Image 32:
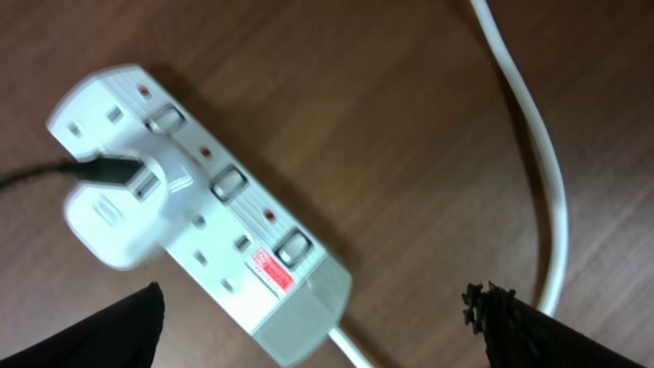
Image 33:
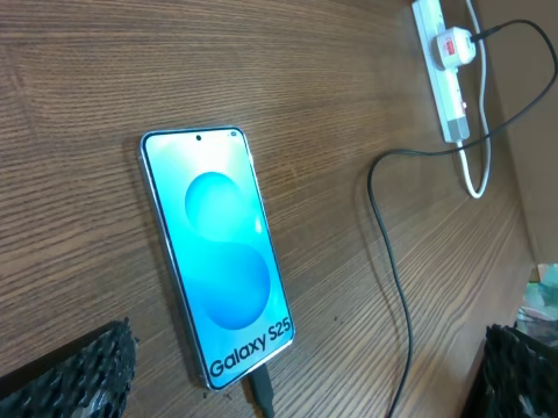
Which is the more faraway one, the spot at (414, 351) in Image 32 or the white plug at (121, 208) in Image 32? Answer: The spot at (414, 351) in Image 32
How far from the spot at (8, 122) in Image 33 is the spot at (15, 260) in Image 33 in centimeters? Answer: 5.8cm
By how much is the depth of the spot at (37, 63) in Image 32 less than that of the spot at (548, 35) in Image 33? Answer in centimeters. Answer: 45.6cm
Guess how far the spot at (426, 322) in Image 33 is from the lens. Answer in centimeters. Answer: 40.5cm
